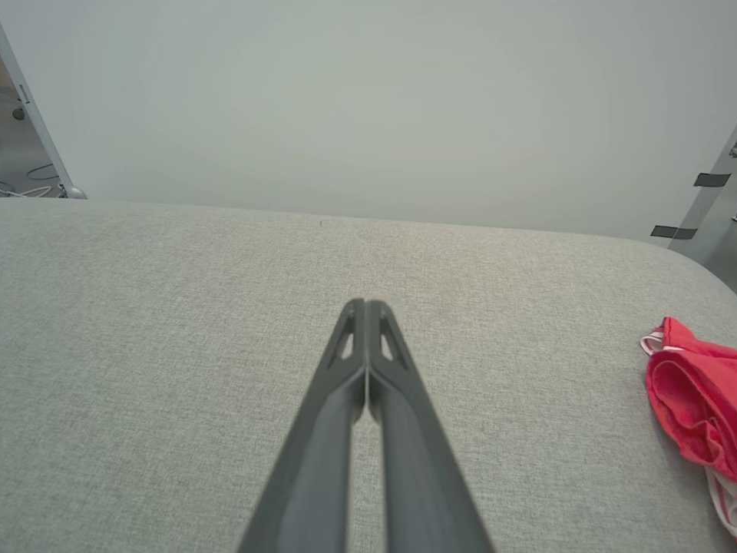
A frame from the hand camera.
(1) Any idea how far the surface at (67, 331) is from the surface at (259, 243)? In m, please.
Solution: 0.186 meters
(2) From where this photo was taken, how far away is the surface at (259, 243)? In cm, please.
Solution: 40.2 centimeters
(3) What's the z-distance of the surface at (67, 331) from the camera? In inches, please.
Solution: 11.2 inches
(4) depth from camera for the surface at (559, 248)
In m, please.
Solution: 0.433 meters
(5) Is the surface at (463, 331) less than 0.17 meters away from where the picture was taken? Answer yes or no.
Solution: No
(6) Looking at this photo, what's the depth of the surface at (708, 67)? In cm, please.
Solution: 47.0 centimeters
